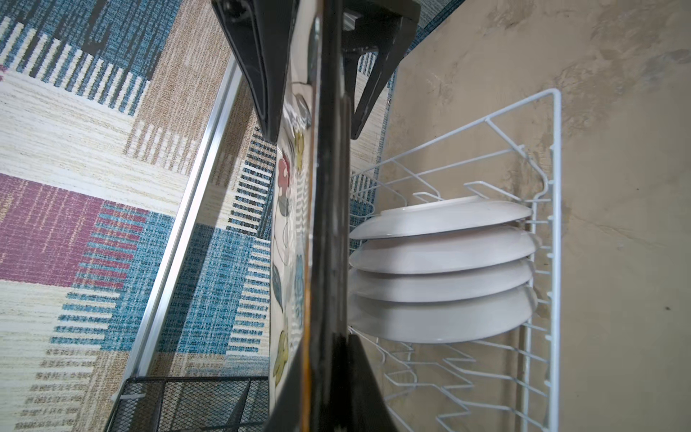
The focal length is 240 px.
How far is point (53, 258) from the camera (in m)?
0.364
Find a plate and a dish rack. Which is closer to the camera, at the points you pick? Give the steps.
Plate: at (466, 249), depth ≈ 19.3 cm
Dish rack: at (533, 399), depth ≈ 24.0 cm
Compare the depths: 19.3 < 24.0
Closer: plate
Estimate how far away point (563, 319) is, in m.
0.236
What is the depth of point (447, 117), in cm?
44.6
